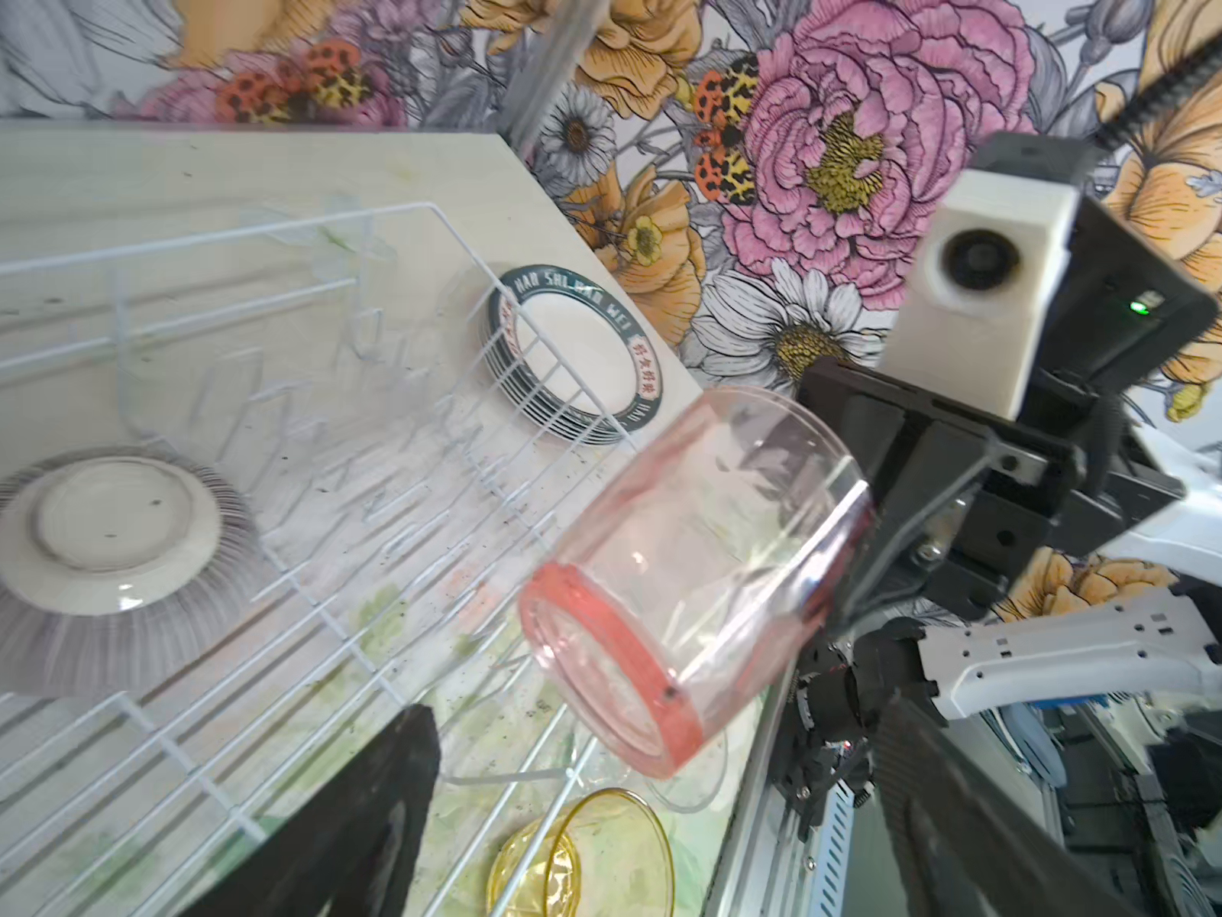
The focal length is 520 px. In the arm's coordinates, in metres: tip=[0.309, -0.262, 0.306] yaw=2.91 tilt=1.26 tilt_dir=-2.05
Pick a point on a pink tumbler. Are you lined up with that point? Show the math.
Pink tumbler: pixel (691, 571)
Going straight down, the gripper lands at: (316, 856)
Error right in the picture ≈ 0.018 m
Error up in the picture ≈ 0.040 m
Picture right, in the arm's axes = (cos(yaw), sin(yaw)) = (cos(2.91), sin(2.91)) = (-0.973, 0.230)
Picture up, in the arm's axes = (-sin(yaw), cos(yaw)) = (-0.230, -0.973)
Move = error right × picture right + error up × picture up = 0.018 × (-0.973, 0.230) + 0.040 × (-0.230, -0.973) = (-0.027, -0.035) m
Target = tip + move = (0.309, -0.262) + (-0.027, -0.035) = (0.282, -0.297) m
Length of the move = √((-0.027)² + (-0.035)²) = 0.044 m
Lined up (within 0.02 m)? 0.044 ≥ 0.02, so no
